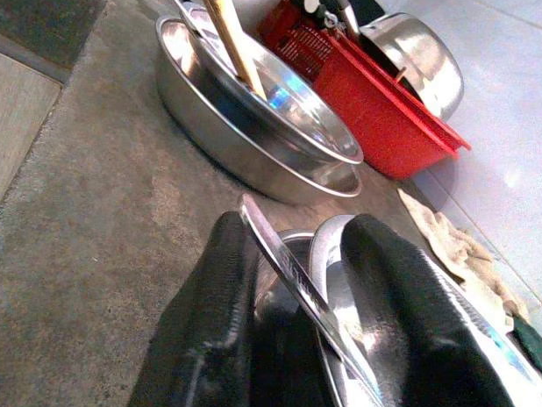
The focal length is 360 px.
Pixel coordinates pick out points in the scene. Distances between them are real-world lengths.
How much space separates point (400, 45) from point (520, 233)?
0.330 m

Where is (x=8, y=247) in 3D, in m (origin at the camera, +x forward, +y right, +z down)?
(0.111, -0.082, 0.014)

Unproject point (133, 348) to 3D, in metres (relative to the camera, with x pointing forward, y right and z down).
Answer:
(0.115, -0.044, 0.047)

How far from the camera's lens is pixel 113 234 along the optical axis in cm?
14.0

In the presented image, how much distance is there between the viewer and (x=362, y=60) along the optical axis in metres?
0.484

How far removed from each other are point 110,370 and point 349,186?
0.687ft

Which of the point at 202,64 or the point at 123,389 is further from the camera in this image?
the point at 202,64

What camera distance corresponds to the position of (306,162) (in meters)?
0.227

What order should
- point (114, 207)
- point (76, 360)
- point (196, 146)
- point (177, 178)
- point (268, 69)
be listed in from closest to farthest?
1. point (76, 360)
2. point (114, 207)
3. point (177, 178)
4. point (196, 146)
5. point (268, 69)

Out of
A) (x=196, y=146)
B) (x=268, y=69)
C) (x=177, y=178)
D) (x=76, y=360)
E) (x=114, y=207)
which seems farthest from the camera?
(x=268, y=69)

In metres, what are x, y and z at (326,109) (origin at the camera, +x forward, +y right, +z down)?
(0.321, 0.050, -0.085)

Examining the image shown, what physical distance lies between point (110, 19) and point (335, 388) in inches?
11.91

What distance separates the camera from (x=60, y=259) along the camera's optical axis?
0.391 ft

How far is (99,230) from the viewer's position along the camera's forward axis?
0.450ft

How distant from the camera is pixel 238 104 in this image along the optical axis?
201mm

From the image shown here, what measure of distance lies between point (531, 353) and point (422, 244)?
0.537ft

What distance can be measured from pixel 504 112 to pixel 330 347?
0.680 metres

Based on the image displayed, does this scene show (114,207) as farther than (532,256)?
No

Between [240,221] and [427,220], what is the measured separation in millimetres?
492

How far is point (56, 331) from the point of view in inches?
4.10

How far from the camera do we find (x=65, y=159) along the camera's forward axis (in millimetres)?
150

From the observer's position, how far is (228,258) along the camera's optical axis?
7.5 cm
